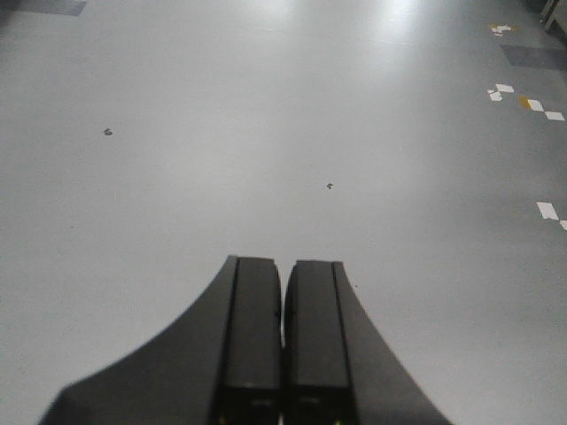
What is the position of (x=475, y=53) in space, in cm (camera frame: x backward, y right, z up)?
(-215.6, 98.8, 68.3)

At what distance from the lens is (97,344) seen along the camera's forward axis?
3.364ft

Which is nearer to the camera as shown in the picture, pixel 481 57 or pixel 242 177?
pixel 242 177

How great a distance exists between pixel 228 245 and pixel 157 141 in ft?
1.583

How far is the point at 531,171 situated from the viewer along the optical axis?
1.601 meters

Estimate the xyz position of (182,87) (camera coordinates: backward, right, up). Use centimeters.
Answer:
(-168.0, -34.6, 40.6)

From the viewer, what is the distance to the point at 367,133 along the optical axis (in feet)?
5.286

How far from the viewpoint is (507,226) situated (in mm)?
1431

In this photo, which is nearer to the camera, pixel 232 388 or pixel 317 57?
pixel 232 388

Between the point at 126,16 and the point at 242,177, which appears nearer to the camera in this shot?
the point at 242,177

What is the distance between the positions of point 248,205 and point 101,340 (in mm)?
546

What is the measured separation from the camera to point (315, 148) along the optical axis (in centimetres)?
154.8

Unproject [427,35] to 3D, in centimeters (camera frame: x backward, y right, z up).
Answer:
(-223.1, 78.1, 79.7)

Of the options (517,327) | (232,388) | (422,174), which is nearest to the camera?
(232,388)

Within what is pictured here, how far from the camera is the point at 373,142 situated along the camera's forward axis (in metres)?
1.584

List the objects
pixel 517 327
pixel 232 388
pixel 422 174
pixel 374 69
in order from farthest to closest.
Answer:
pixel 374 69
pixel 422 174
pixel 517 327
pixel 232 388

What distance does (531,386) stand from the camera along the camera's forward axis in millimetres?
1046

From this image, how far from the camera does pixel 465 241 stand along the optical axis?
1.353 metres

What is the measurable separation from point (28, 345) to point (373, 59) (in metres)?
1.698

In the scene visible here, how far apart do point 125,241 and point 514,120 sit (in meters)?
1.594

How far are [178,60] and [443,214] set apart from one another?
1186 mm

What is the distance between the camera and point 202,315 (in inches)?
3.94

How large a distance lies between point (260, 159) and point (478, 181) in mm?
772
